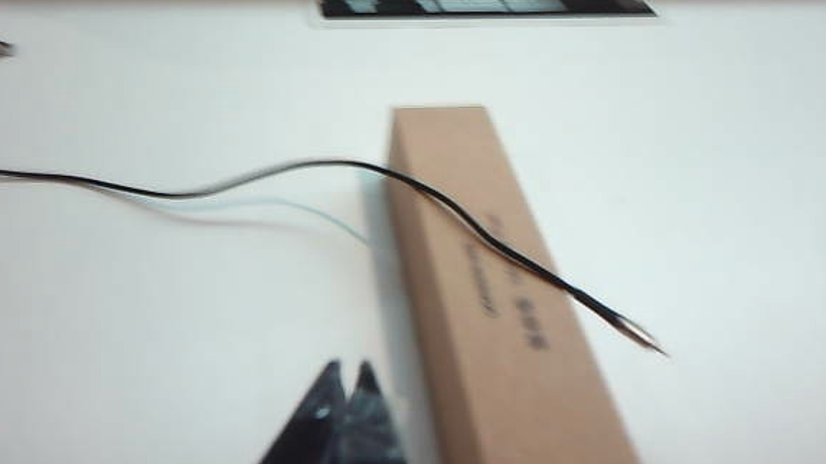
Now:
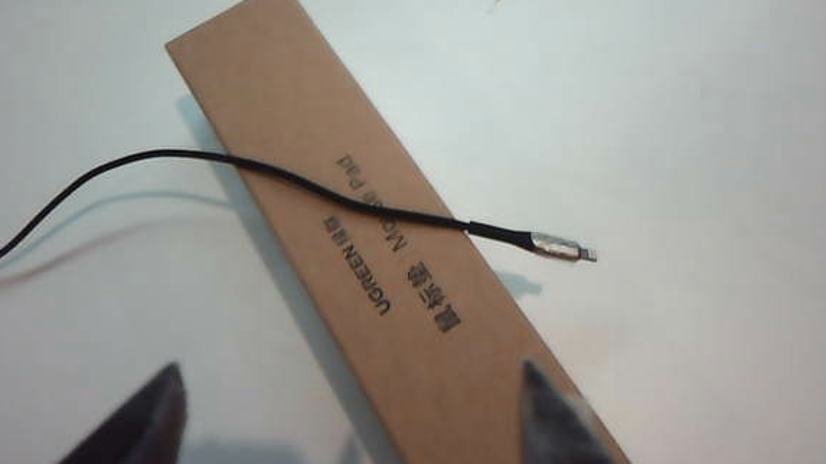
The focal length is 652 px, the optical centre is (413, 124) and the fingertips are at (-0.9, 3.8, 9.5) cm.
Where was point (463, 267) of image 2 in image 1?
[561, 315]
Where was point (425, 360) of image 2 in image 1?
[512, 360]
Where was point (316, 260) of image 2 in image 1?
[452, 266]
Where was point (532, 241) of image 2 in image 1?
[621, 319]
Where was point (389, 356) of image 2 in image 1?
[485, 345]
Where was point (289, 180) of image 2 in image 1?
[451, 209]
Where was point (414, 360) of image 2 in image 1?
[503, 356]
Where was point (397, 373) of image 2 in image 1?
[486, 358]
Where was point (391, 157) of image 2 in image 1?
[528, 228]
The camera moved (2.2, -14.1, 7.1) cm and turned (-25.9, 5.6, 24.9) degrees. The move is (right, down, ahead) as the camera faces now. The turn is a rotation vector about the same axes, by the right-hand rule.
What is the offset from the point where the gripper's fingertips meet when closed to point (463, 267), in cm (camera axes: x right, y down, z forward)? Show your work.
Same point in image 1: (561, 315)
Lens distortion: small
Without the rotation = (561, 315) rotated by (25.9, -5.6, -24.9) degrees = (497, -42)
Shift in y = -42 - 267 = -309 px
Pixels from centre = -42 - 124 = -166 px
Depth = (focal length * move down - pixels from centre * move ahead) / shift = (652 * (-14.1) - (-166) * 7.1) / (-309) = (-9193.2 - (-1178.6)) / (-309) = -8014.6 / (-309) = 25.9 cm
Right of the camera = (x - centre x) * depth / focal length = (463 - 413) * 25.9 / 652 = 2.0 cm
Down from the camera = (y - centre y) * depth / focal length = (267 - 124) * 25.9 / 652 = 5.7 cm
From the fingertips = (right, down, depth) - fingertips = (2.0, 5.7, 25.9) - (-0.9, 3.8, 9.5) = (2.9, 1.9, 16.4) cm
Would closing now pinch that exact spot? no
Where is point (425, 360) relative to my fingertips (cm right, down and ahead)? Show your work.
Same point in image 1: (512, 360)
Lens distortion: small
Without the rotation = (512, 360) rotated by (25.9, -5.6, -24.9) degrees = (469, 17)
Shift in y = 17 - 360 = -343 px
Pixels from centre = 17 - 124 = -107 px
Depth = (focal length * move down - pixels from centre * move ahead) / shift = (652 * (-14.1) - (-107) * 7.1) / (-343) = (-9193.2 - (-759.7)) / (-343) = -8433.5 / (-343) = 24.6 cm
Right of the camera = (x - centre x) * depth / focal length = (425 - 413) * 24.6 / 652 = 0.5 cm
Down from the camera = (y - centre y) * depth / focal length = (360 - 124) * 24.6 / 652 = 8.9 cm
From the fingertips = (right, down, depth) - fingertips = (0.5, 8.9, 24.6) - (-0.9, 3.8, 9.5) = (1.4, 5.1, 15.1) cm
Would closing now pinch that exact spot? no
